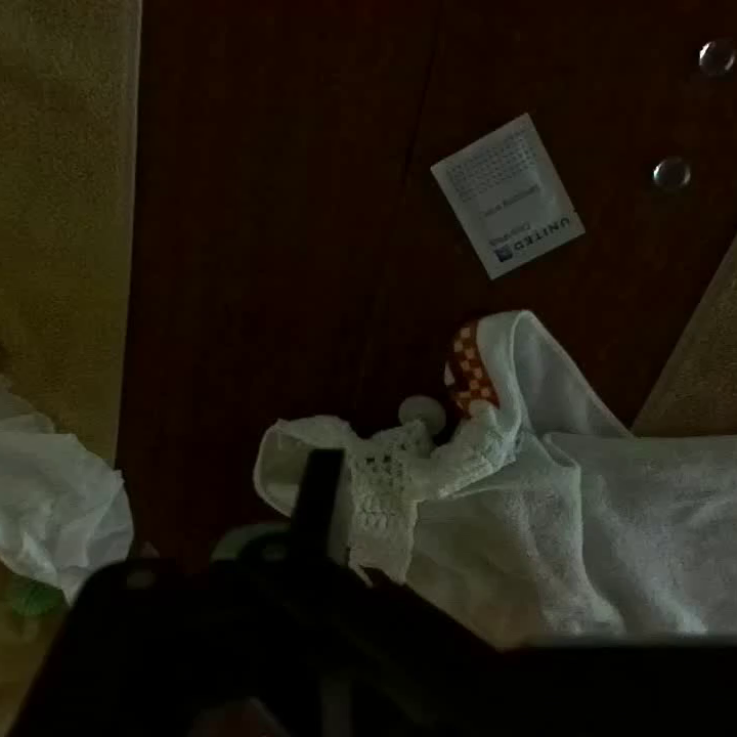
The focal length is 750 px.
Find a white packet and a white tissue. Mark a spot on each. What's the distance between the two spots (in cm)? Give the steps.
White packet: pixel (499, 177), depth ≈ 44.5 cm
White tissue: pixel (16, 489), depth ≈ 52.6 cm
Offset in the image plane ≈ 38.3 cm
Depth offset = 52.6 - 44.5 = 8.1 cm
Straight-line distance = √(offset in the image plane² + depth offset²) = √(38.3² + 8.1²) = 39.1 cm
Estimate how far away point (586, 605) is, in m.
0.531
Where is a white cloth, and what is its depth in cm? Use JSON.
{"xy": [553, 525], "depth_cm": 49.0}
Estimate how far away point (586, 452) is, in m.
0.508
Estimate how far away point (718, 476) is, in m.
0.506
